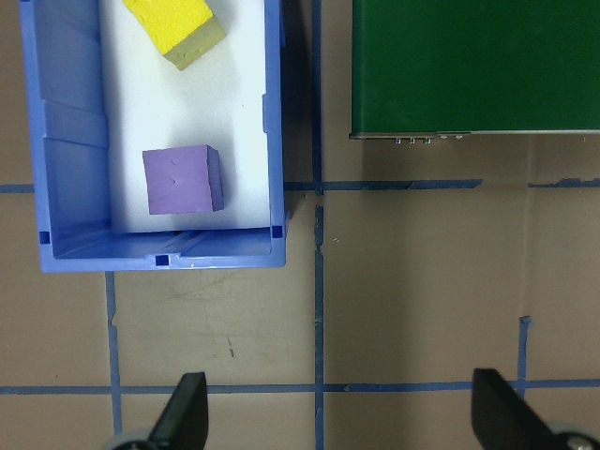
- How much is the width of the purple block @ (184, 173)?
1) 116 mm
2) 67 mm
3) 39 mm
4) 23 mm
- 2
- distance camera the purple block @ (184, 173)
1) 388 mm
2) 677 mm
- 1
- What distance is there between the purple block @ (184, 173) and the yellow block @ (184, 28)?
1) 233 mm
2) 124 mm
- 2
